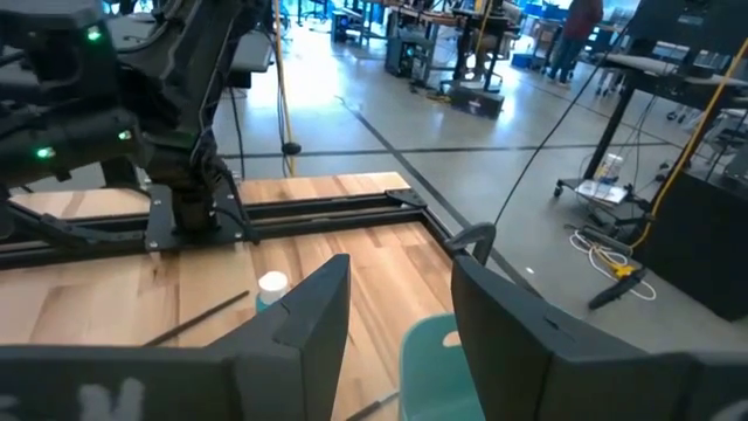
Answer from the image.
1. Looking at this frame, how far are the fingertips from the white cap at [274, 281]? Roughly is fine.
0.28 metres
